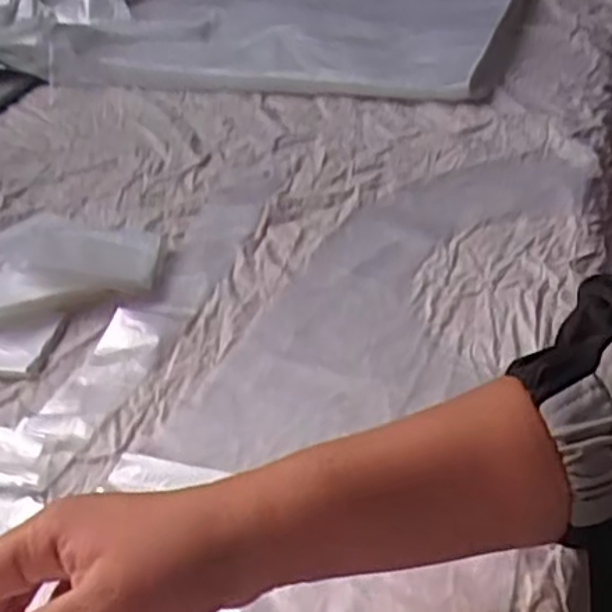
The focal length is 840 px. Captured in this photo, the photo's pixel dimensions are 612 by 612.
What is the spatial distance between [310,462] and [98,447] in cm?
20.3

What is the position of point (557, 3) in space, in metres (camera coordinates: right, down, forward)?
(0.284, -0.342, 0.949)

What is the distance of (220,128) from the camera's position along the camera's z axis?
788 mm

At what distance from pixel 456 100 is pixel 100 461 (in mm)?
485

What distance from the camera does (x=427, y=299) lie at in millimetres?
551

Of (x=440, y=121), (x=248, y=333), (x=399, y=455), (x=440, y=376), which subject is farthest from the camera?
(x=440, y=121)

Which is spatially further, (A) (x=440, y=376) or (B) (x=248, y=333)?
(B) (x=248, y=333)

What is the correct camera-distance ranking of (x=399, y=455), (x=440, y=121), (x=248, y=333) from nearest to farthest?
(x=399, y=455) < (x=248, y=333) < (x=440, y=121)

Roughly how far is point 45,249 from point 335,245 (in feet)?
0.667

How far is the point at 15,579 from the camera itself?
0.308 m

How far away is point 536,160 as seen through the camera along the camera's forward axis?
0.675 metres

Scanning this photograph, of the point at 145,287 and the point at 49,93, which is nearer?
the point at 145,287

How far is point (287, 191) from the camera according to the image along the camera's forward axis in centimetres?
68.4

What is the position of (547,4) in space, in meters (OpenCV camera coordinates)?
(0.276, -0.344, 0.961)

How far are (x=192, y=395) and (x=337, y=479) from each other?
8.39 inches

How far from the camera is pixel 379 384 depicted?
19.33 inches

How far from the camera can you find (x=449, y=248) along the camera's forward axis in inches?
23.56

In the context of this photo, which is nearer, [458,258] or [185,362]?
[185,362]

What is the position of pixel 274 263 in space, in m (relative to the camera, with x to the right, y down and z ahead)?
(-0.022, -0.030, 0.597)

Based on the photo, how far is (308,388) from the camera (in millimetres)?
498

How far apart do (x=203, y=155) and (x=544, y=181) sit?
0.291 m

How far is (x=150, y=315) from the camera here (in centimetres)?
56.4

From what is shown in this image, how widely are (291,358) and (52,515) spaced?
9.18 inches
